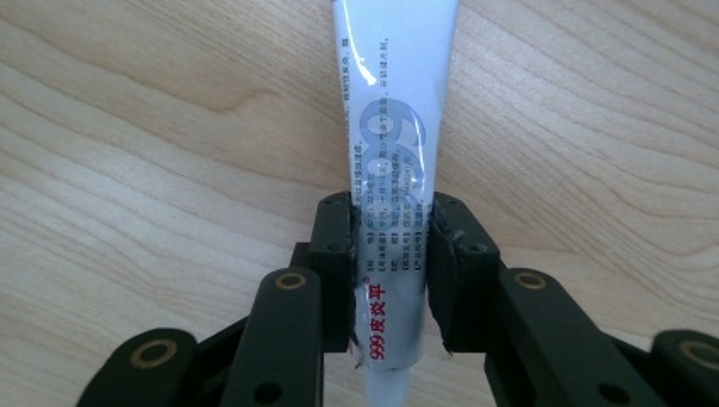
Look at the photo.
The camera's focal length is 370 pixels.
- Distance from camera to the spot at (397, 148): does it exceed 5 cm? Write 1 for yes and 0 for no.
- 1
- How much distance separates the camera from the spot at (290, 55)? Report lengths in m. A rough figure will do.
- about 0.10 m
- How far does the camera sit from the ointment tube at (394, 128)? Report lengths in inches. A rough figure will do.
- about 3 in
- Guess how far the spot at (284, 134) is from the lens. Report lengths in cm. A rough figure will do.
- about 11 cm
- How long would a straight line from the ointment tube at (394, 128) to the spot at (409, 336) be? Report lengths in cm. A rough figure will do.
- about 5 cm
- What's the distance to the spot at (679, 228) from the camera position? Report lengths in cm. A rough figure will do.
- about 12 cm
